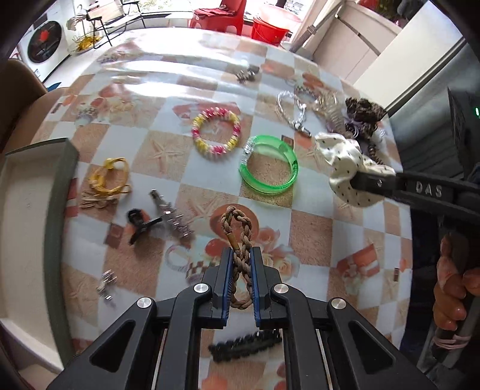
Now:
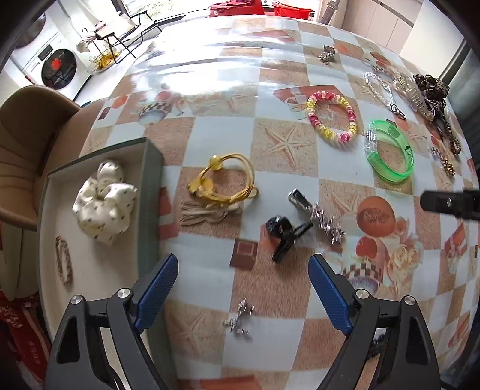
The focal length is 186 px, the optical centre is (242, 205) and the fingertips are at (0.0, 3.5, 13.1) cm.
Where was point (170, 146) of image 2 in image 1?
[86, 147]
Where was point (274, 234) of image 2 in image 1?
[132, 222]
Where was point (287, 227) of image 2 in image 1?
[138, 218]
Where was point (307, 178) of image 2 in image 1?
[170, 182]
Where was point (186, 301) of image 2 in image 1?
[76, 267]
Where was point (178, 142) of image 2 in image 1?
[91, 144]
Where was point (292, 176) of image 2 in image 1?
[158, 179]
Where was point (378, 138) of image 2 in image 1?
[262, 152]
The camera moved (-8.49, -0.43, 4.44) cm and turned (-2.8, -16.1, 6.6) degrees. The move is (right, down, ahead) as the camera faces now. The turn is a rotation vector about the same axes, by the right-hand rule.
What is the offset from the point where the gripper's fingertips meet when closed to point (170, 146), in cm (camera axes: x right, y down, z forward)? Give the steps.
Match in image 1: (86, 147)
Lens distortion: too large to triangulate
Depth by eye: about 18.2 cm
Right of the camera: about -7.7 cm
Down from the camera: about -6.3 cm
From the fingertips = (right, down, depth) - fingertips = (-7.7, -6.3, 18.2) - (0.0, 3.5, 13.1) = (-7.7, -9.8, 5.1) cm
Between the fingers? no
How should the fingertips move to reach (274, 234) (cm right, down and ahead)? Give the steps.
Match in image 1: (132, 222)
Lens distortion: too large to triangulate
Depth by eye: about 14.3 cm
Right of the camera = (x - centre x) * depth / focal length = (274 - 242) * 14.3 / 186 = 2.5 cm
Down from the camera = (y - centre y) * depth / focal length = (234 - 205) * 14.3 / 186 = 2.2 cm
From the fingertips = (right, down, depth) - fingertips = (2.5, 2.2, 14.3) - (0.0, 3.5, 13.1) = (2.5, -1.3, 1.2) cm
Between the fingers? maybe
